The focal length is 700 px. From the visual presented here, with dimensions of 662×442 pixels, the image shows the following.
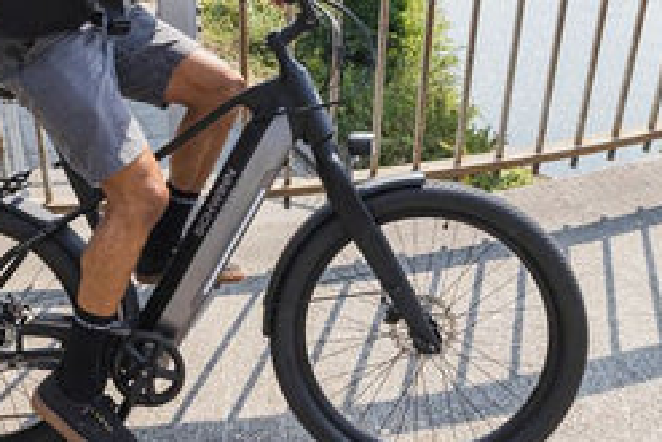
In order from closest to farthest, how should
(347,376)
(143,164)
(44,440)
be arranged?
1. (143,164)
2. (44,440)
3. (347,376)

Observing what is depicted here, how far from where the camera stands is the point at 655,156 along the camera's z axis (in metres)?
3.54

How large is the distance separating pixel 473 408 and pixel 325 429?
55 centimetres

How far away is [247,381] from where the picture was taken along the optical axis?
2362mm

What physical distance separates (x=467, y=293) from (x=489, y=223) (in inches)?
33.3

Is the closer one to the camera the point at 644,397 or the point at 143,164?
the point at 143,164

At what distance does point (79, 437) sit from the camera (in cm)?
184

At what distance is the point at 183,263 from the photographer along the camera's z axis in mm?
1872

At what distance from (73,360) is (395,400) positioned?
3.22ft

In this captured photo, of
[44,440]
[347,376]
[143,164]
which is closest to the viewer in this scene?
[143,164]

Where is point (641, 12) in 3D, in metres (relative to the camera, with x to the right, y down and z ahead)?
(1.37, -0.94, 3.12)

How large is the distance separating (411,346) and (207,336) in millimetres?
870

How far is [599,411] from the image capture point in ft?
7.45

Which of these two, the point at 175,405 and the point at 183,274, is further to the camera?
the point at 175,405

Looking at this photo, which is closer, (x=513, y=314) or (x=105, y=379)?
(x=105, y=379)

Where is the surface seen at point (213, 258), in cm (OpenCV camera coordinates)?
(-32, 9, 187)

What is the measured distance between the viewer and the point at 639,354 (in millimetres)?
2480

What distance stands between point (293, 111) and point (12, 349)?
1.09m

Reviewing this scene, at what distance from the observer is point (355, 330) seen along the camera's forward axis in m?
2.52

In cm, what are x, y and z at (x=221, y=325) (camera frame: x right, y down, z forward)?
(-41, 36, 259)

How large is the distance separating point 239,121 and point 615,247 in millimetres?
1811

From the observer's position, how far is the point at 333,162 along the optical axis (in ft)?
5.57

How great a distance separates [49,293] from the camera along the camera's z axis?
2.76 metres
